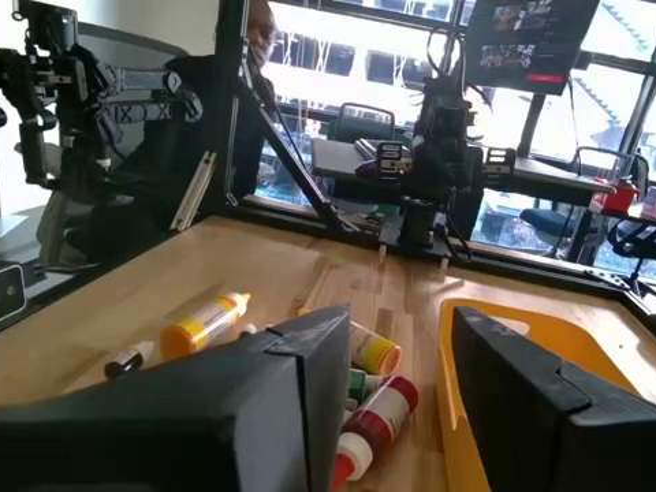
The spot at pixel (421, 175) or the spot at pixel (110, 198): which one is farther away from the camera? the spot at pixel (110, 198)
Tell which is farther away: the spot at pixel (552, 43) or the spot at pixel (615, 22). the spot at pixel (615, 22)
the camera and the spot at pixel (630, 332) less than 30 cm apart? no
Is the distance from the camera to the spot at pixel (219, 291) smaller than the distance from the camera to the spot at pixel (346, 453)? no
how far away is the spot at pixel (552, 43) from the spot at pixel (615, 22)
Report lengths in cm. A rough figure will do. 278 cm
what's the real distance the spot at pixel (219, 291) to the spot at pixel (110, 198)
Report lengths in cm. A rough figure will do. 42 cm
